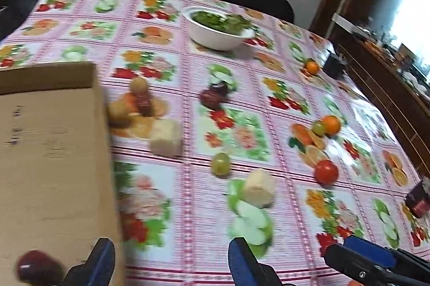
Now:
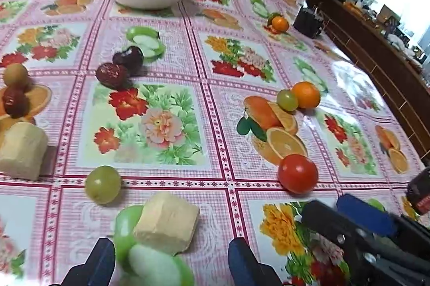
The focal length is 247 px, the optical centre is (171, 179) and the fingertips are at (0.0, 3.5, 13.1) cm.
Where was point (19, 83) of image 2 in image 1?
[145, 93]
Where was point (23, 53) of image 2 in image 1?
[132, 70]
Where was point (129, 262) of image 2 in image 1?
[237, 209]
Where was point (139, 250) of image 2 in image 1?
[242, 203]
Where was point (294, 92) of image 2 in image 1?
[323, 122]
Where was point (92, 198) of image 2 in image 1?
[214, 172]
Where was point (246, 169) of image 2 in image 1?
[295, 167]
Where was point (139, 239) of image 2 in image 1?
[243, 197]
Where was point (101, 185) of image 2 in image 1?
[222, 163]
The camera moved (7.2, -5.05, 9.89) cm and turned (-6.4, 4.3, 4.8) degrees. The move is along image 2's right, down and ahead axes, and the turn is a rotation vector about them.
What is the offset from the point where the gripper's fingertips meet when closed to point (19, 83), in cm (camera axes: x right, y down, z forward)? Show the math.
In image 1: (145, 93)
Lens distortion: too large to triangulate
Depth ≈ 18.0 cm
Right of the camera ≈ -13.7 cm
Down from the camera ≈ -8.7 cm
From the fingertips = (right, down, depth) − fingertips = (-13.7, -8.7, 18.0) − (0.0, 3.5, 13.1) = (-13.7, -12.2, 4.9) cm
Would closing now pinch that exact spot? no
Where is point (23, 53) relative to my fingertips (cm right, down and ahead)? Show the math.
In image 1: (132, 70)
Lens distortion: too large to triangulate
Depth ≈ 21.7 cm
Right of the camera ≈ -16.8 cm
Down from the camera ≈ -14.3 cm
From the fingertips = (right, down, depth) − fingertips = (-16.8, -14.3, 21.7) − (0.0, 3.5, 13.1) = (-16.8, -17.8, 8.6) cm
Would closing now pinch that exact spot? no
